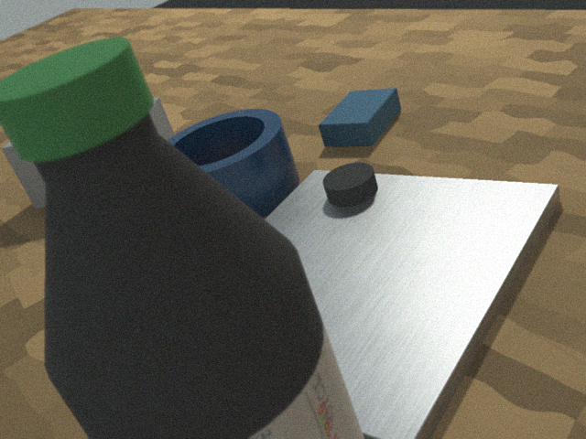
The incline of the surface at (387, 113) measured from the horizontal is 90 degrees.
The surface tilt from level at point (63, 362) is 64 degrees.
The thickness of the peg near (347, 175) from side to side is 34 millimeters.
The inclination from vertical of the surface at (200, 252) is 26 degrees.
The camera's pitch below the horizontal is 30 degrees.
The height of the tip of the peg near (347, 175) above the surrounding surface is 13 millimeters.
